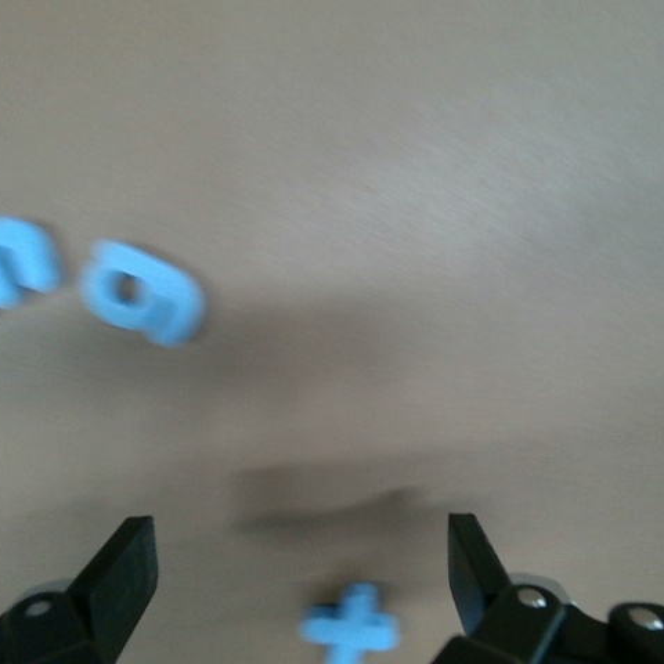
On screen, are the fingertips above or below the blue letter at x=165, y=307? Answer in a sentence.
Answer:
In the picture, the fingertips are below the blue letter at x=165, y=307.
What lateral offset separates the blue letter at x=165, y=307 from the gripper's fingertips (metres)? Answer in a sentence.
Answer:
To line the gripper up with the blue letter at x=165, y=307, it needs to move 0.042 metres to the left.
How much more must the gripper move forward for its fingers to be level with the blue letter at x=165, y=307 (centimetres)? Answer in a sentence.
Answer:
Measured along the approach axis, the fingertips are short of the blue letter at x=165, y=307 by 0.8 centimetres.
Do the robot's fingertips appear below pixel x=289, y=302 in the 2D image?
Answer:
Yes.
